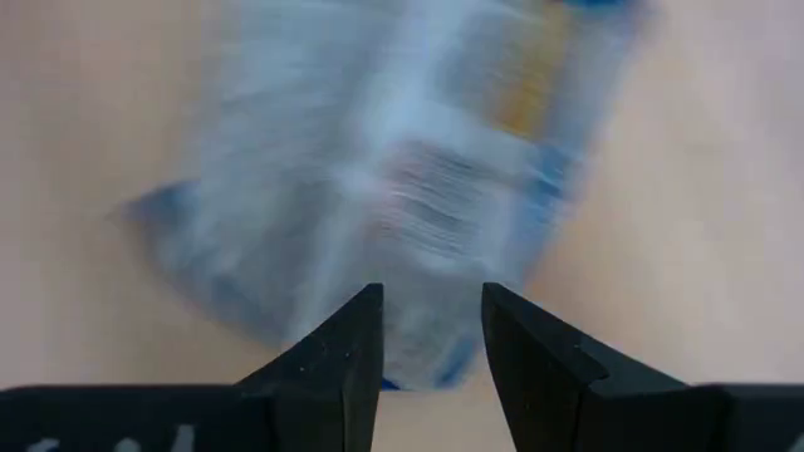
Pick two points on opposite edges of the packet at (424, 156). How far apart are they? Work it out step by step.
Actual size ≈ 13.4 cm
Edge pixels: (222, 65), (557, 216)
Size in the image = √((557 - 222)² + (216 - 65)²) = 367 px
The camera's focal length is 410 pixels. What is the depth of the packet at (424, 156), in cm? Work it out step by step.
Depth = focal length × actual size / size in the image = 410 × 13.4 / 367 = 15.0 cm
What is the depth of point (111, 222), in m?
0.137
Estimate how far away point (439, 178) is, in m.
0.143
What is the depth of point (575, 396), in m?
0.062
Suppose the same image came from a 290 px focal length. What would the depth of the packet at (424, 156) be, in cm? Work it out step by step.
Depth = focal length × actual size / size in the image = 290 × 13.4 / 367 = 10.6 cm
